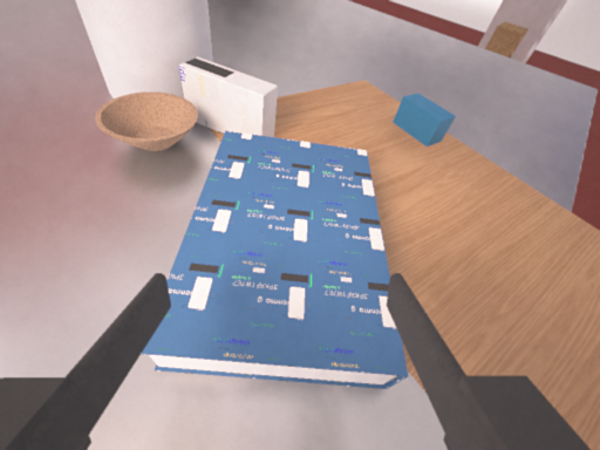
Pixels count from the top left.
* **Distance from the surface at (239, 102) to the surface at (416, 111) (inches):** 8
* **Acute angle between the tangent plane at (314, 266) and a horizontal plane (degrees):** 0
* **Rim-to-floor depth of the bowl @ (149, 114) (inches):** 1
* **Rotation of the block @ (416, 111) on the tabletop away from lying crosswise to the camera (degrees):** 56
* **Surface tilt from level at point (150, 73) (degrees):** 90
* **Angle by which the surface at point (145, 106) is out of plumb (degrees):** 41
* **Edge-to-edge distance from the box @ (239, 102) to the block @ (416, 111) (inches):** 6
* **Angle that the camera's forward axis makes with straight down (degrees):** 41
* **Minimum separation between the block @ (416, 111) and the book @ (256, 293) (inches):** 4
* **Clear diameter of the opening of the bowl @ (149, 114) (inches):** 3
